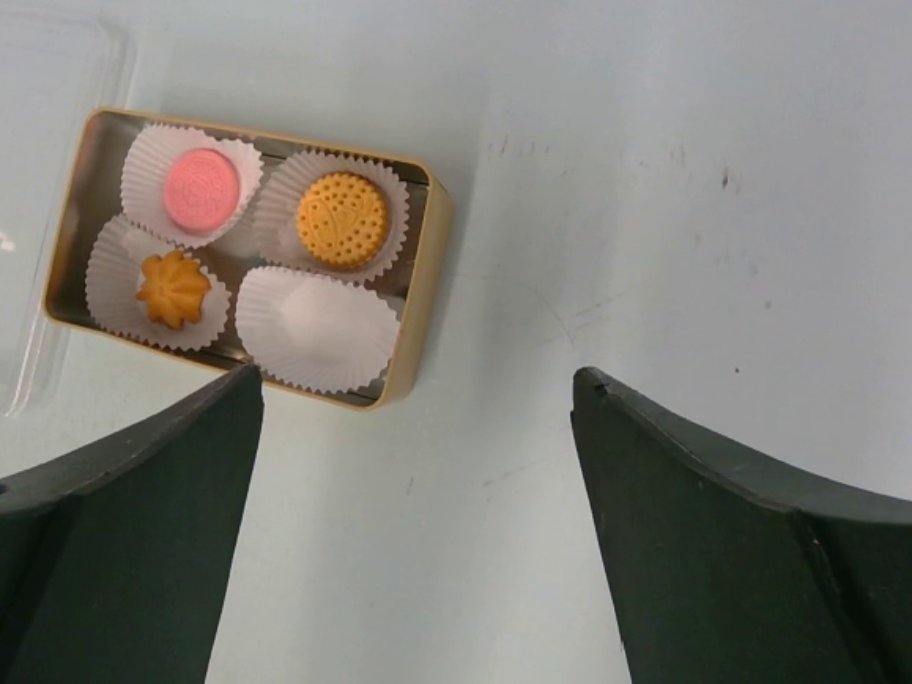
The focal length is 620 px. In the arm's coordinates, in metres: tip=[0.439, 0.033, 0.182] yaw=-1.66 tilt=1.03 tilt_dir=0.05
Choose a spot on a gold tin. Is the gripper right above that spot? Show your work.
Gold tin: pixel (92, 204)
Going straight down, the gripper lands at: (492, 382)
Error right in the image ≈ -0.205 m
Error up in the image ≈ 0.094 m
Image right, in the arm's axes = (cos(yaw), sin(yaw)) = (cos(-1.66), sin(-1.66)) = (-0.089, -0.996)
Image up, in the arm's axes = (-sin(yaw), cos(yaw)) = (0.996, -0.089)
Move = error right × image right + error up × image up = -0.205 × (-0.089, -0.996) + 0.094 × (0.996, -0.089) = (0.112, 0.196) m
Goal = tip + move = (0.439, 0.033) + (0.112, 0.196) = (0.551, 0.229) m
Length of the move = √(0.112² + 0.196²) = 0.226 m
Lined up (within 0.02 m)? 0.226 ≥ 0.02, so no
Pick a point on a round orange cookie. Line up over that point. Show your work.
Round orange cookie: pixel (344, 210)
Going straight down, the gripper lands at: (492, 382)
Error right in the image ≈ -0.071 m
Error up in the image ≈ 0.086 m
Image right, in the arm's axes = (cos(yaw), sin(yaw)) = (cos(-1.66), sin(-1.66)) = (-0.089, -0.996)
Image up, in the arm's axes = (-sin(yaw), cos(yaw)) = (0.996, -0.089)
Move = error right × image right + error up × image up = -0.071 × (-0.089, -0.996) + 0.086 × (0.996, -0.089) = (0.092, 0.063) m
Goal = tip + move = (0.439, 0.033) + (0.092, 0.063) = (0.531, 0.096) m
Length of the move = √(0.092² + 0.063²) = 0.112 m
Lined up before moving (within 0.02 m)? 0.112 ≥ 0.02, so no
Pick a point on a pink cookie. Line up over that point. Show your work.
Pink cookie: pixel (200, 186)
Going straight down, the gripper lands at: (492, 382)
Error right in the image ≈ -0.155 m
Error up in the image ≈ 0.107 m
Image right, in the arm's axes = (cos(yaw), sin(yaw)) = (cos(-1.66), sin(-1.66)) = (-0.089, -0.996)
Image up, in the arm's axes = (-sin(yaw), cos(yaw)) = (0.996, -0.089)
Move = error right × image right + error up × image up = -0.155 × (-0.089, -0.996) + 0.107 × (0.996, -0.089) = (0.120, 0.145) m
Goal = tip + move = (0.439, 0.033) + (0.120, 0.145) = (0.559, 0.178) m
Length of the move = √(0.120² + 0.145²) = 0.188 m
Lined up before moving (within 0.02 m)? 0.188 ≥ 0.02, so no
